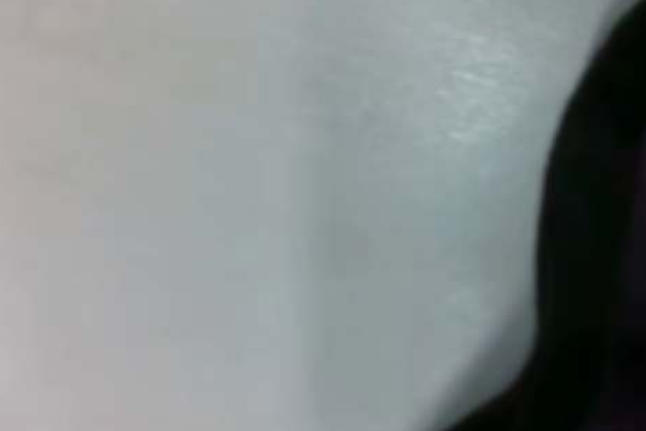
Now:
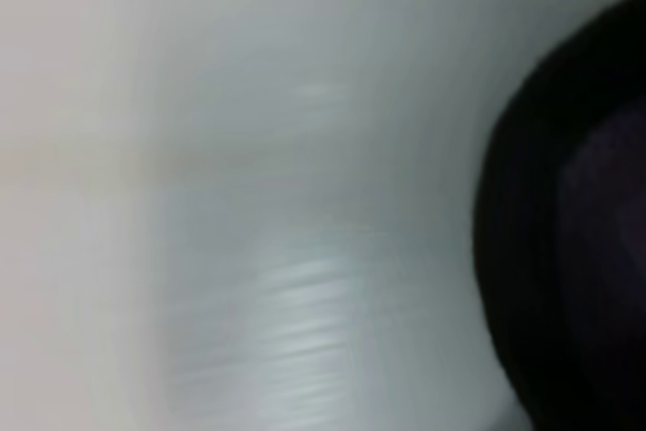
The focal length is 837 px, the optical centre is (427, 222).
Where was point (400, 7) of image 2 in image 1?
out of view
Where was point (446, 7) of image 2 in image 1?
out of view
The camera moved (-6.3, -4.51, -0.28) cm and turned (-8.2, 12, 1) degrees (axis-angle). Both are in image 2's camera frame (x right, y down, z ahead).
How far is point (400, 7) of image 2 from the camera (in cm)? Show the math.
Same point in image 1: out of view, so can't triangulate
Estimated depth ~ 10.0 cm
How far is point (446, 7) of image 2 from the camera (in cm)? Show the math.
Same point in image 1: out of view, so can't triangulate
Estimated depth ~ 10.1 cm
